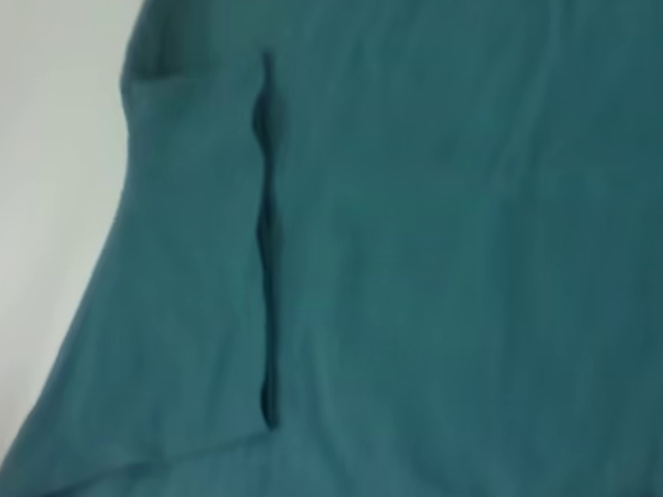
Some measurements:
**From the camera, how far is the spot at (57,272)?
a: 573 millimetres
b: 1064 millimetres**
a

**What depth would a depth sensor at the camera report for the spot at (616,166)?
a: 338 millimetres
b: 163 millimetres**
a

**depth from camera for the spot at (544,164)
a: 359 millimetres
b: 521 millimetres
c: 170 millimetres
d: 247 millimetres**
a

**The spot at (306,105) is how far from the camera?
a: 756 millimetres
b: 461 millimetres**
b

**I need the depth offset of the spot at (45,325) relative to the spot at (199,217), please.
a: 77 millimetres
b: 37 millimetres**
a

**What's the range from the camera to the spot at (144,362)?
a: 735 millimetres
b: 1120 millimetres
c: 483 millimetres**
c

